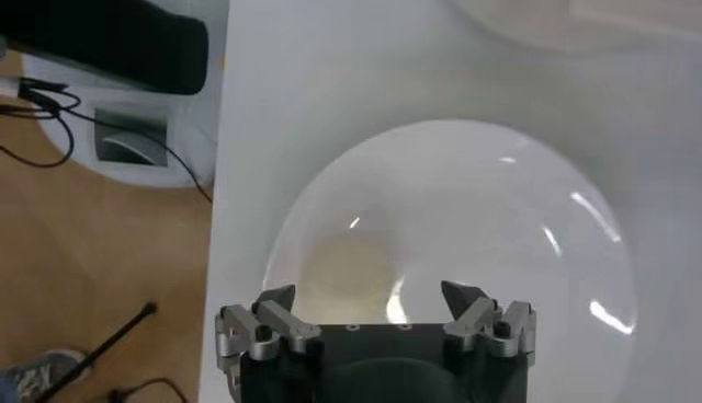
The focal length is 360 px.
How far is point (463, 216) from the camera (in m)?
0.312
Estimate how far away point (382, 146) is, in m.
0.293
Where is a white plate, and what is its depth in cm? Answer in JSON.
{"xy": [494, 207], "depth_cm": 30.9}
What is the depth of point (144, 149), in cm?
82.2
